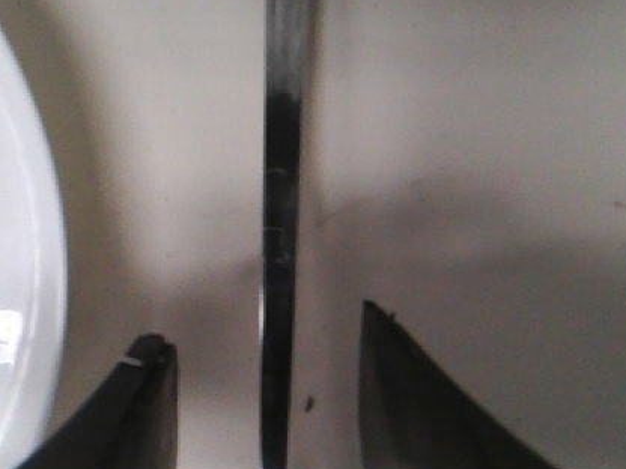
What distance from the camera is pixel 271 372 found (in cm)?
14.7

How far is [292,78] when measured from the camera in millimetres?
142

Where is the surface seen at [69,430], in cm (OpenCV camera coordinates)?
(-2.8, 2.2, 8.5)

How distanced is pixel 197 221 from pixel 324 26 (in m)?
0.05

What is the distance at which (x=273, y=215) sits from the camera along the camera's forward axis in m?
0.14

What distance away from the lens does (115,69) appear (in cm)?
14.4

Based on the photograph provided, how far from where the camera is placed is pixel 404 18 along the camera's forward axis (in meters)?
0.14

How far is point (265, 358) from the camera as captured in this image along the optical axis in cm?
14.7

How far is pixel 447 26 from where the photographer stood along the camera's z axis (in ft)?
0.47

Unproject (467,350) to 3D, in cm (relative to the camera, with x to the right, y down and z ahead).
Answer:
(3.0, 2.2, 14.8)

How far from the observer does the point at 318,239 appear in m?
0.15

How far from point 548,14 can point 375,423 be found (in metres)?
0.08

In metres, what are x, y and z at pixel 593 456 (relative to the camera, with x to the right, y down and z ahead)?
(0.053, 0.042, 0.149)

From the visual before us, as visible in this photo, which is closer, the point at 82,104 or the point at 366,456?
the point at 366,456

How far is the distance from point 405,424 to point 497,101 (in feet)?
0.24

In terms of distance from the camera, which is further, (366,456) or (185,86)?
(185,86)

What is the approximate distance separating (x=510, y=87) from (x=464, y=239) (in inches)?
1.19

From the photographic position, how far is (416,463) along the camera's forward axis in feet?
0.29

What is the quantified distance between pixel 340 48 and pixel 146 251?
5.6 centimetres

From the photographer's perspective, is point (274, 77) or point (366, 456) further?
point (274, 77)

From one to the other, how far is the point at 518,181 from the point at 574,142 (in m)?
0.01
